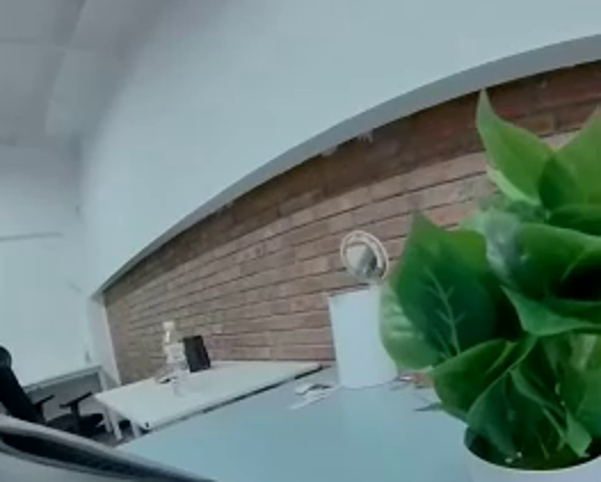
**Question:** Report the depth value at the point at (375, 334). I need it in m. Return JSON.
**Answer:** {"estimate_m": 0.710}

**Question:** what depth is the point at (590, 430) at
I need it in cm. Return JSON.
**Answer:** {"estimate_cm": 11.0}

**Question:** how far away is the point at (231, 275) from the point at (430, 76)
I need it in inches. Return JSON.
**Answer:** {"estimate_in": 44.1}

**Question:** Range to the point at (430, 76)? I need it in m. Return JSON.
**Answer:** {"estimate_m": 0.740}

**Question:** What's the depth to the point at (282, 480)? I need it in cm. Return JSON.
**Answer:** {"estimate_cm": 35.2}

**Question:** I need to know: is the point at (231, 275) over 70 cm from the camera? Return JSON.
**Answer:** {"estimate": true}

